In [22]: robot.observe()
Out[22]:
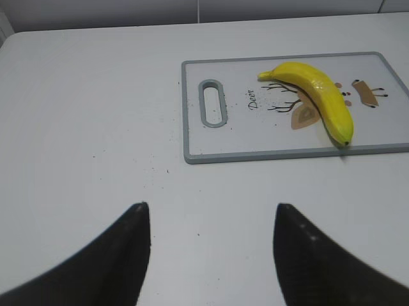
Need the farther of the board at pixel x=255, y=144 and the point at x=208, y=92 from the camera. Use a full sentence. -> Of the board at pixel x=255, y=144 and the point at x=208, y=92, the more distant from the viewpoint is the point at x=208, y=92.
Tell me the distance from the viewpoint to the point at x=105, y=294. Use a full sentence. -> From the lens, the point at x=105, y=294 is about 2.9 inches away.
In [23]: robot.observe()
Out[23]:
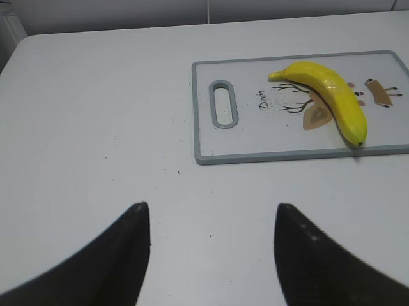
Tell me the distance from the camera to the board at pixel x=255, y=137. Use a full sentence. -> The board at pixel x=255, y=137 has a depth from the camera of 17.4 inches.
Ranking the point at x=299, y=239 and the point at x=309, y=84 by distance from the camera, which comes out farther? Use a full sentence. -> Of the point at x=299, y=239 and the point at x=309, y=84, the more remote from the camera is the point at x=309, y=84.
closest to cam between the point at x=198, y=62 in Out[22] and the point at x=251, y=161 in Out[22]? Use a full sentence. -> Of the point at x=198, y=62 in Out[22] and the point at x=251, y=161 in Out[22], the lower depth value goes to the point at x=251, y=161 in Out[22].
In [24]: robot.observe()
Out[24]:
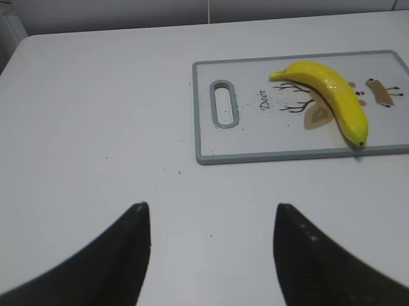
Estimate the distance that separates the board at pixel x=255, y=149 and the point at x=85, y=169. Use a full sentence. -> The vector from the board at pixel x=255, y=149 to the point at x=85, y=169 has a length of 9.1 inches.
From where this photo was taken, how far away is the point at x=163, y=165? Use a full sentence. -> Along the camera's viewing axis, the point at x=163, y=165 is 16.6 inches out.
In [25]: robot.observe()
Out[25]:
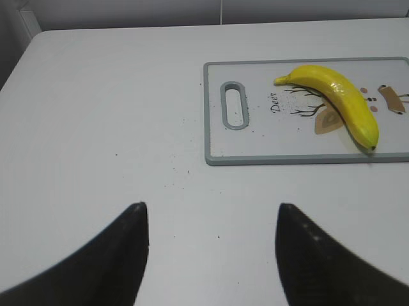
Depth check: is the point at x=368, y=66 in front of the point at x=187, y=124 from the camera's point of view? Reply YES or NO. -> NO
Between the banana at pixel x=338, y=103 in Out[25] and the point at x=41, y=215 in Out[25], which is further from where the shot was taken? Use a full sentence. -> Ranking the point at x=41, y=215 in Out[25] and the banana at pixel x=338, y=103 in Out[25] by depth, the farther comes out as the banana at pixel x=338, y=103 in Out[25].
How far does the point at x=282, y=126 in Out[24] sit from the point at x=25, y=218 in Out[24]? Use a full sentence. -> The direct distance between the point at x=25, y=218 in Out[24] and the point at x=282, y=126 in Out[24] works out to 13.9 inches.
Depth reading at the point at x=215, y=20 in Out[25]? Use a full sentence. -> The distance between the lens and the point at x=215, y=20 in Out[25] is 27.2 inches.
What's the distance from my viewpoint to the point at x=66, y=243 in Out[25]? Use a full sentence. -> The range from the camera to the point at x=66, y=243 in Out[25] is 14.0 inches.
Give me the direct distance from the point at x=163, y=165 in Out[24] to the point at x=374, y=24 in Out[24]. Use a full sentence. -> The 3D distance between the point at x=163, y=165 in Out[24] and the point at x=374, y=24 in Out[24] comes to 20.1 inches.
